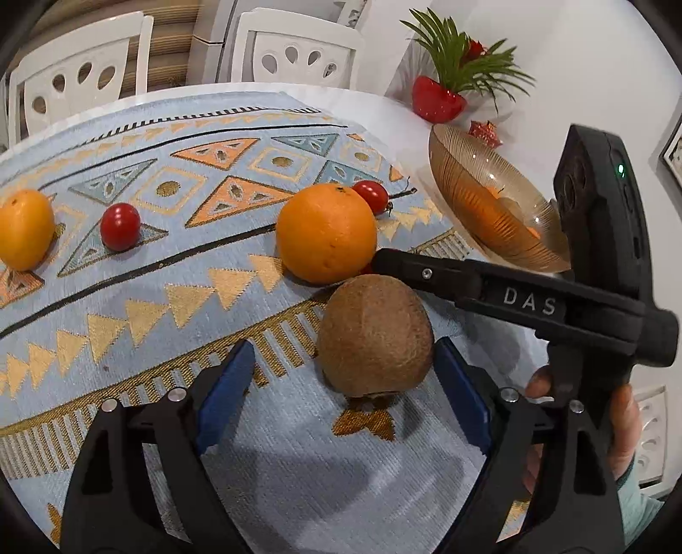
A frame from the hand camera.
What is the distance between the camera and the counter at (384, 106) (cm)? 52.8 centimetres
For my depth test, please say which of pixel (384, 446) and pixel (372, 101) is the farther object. pixel (372, 101)
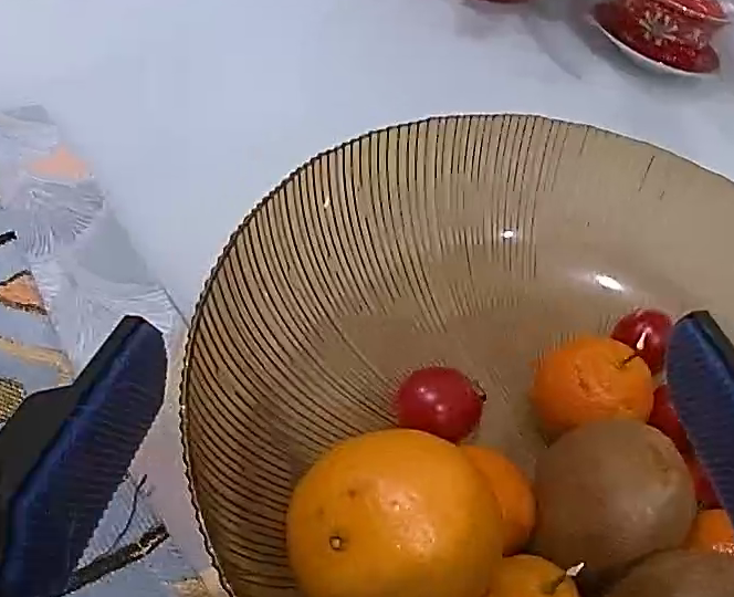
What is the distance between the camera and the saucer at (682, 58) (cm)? 47.0 centimetres
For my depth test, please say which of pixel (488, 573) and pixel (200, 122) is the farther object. pixel (200, 122)
